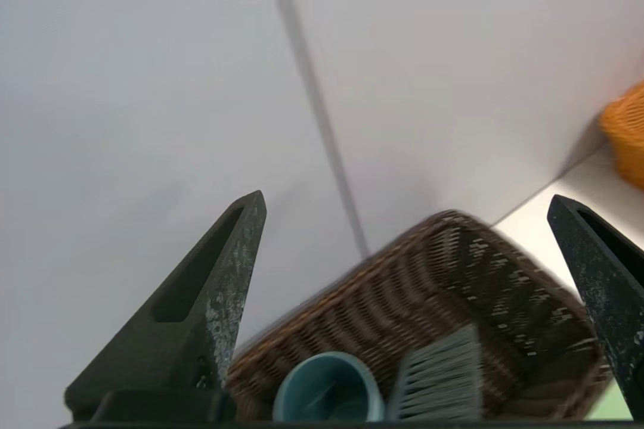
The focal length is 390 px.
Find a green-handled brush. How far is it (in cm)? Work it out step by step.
Position in the image: (438, 385)
Opposite edges: (398, 373), (481, 372)
Size in the image = √((481 - 398)² + (373 - 372)²) = 83 px
Actual size ≈ 6.8 cm
Distance from the camera = focal length · actual size / size in the image = 390 · 6.8 / 83 = 32.0 cm
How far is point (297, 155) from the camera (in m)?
0.239
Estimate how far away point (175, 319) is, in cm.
7.6
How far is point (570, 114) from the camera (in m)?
0.422
